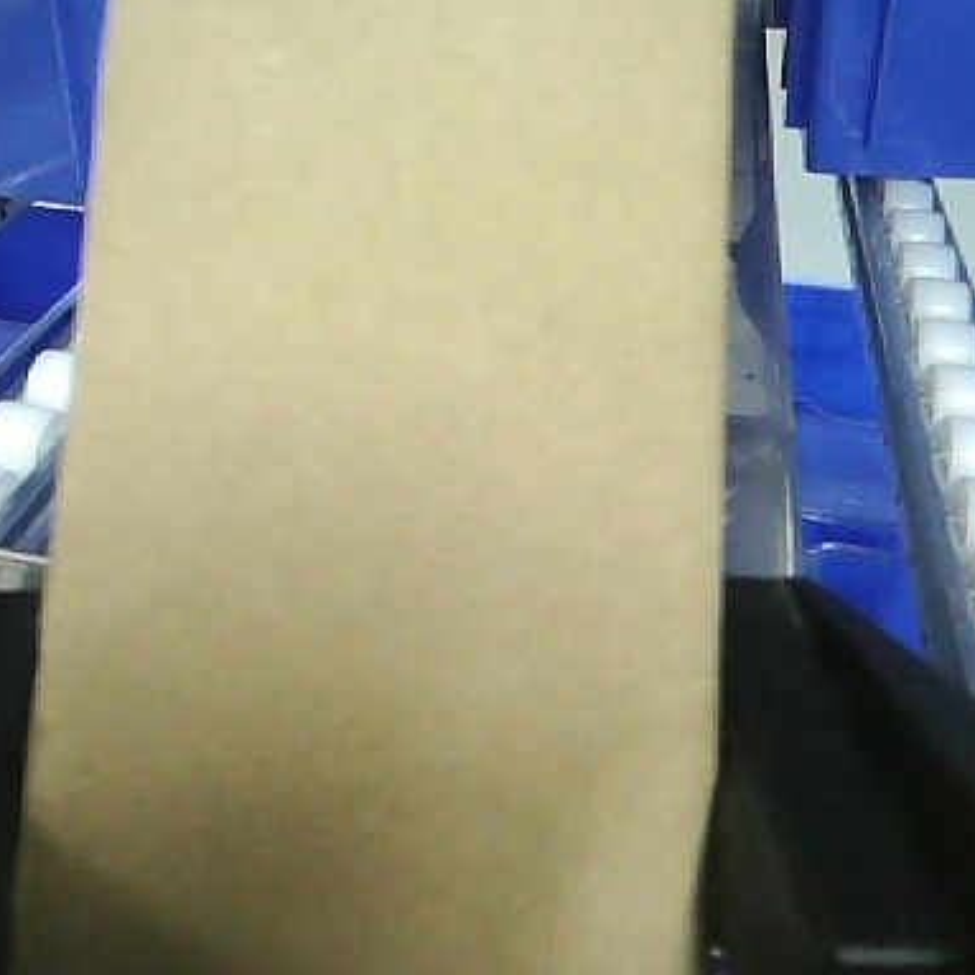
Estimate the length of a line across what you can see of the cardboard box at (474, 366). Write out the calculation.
True size ≈ 4.5 cm
Edges: (80, 357), (724, 372)
Size in pixels = √((724 - 80)² + (372 - 357)²) = 644 px
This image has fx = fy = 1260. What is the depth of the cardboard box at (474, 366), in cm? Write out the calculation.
Depth = focal length · true size / size in pixels = 1260 · 4.5 / 644 = 8.8 cm
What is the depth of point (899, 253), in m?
0.564
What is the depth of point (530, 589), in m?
0.086
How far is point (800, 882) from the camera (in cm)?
7.6
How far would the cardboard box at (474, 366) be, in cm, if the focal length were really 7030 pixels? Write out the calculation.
Depth = focal length · true size / size in pixels = 7030 · 4.5 / 644 = 49.1 cm
